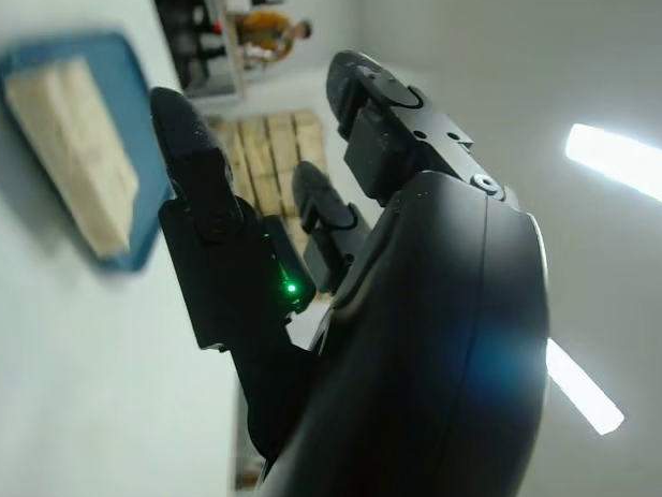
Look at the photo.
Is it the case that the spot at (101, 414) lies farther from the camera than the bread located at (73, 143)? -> yes
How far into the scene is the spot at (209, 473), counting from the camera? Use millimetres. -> That's 371 millimetres.
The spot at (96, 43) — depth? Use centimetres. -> I'd estimate 26.4 centimetres.
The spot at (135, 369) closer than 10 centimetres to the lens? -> no
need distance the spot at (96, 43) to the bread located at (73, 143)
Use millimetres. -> It comes to 168 millimetres.
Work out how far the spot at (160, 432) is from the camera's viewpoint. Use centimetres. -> Estimated at 27.0 centimetres.
